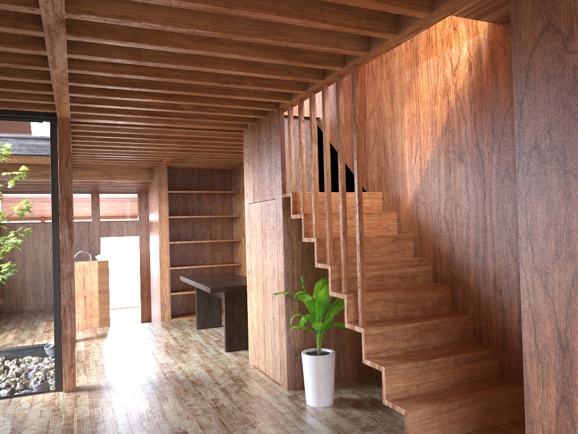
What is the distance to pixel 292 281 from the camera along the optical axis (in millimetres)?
4090

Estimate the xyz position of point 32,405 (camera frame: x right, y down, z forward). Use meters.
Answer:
(-2.05, 1.43, 3.87)

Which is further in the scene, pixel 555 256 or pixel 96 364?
pixel 96 364

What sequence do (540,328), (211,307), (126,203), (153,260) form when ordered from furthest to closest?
(126,203), (153,260), (211,307), (540,328)

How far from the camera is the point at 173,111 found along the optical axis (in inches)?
161

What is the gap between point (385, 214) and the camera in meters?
3.99

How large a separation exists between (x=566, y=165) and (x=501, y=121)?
1414 mm

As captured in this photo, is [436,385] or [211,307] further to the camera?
[211,307]

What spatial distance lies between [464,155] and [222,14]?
1.79 m

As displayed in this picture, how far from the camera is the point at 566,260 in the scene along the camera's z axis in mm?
1718

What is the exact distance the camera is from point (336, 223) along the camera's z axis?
12.5 ft

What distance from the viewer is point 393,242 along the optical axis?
3771 mm

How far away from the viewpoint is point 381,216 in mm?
3971

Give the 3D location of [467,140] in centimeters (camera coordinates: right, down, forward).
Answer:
(112, -52, 330)

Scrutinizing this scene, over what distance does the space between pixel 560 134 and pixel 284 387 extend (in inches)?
121

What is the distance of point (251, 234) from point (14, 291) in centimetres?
611

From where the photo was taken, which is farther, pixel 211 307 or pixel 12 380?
pixel 211 307

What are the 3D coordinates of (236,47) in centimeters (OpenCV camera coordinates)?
(-34, -97, 282)

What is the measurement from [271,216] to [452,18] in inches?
80.8

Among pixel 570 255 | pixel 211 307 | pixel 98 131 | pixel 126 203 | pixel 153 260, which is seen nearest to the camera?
pixel 570 255

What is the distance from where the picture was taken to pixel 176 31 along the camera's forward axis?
8.10 feet

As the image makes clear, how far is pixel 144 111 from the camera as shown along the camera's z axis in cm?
424

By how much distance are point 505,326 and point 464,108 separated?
4.65 ft
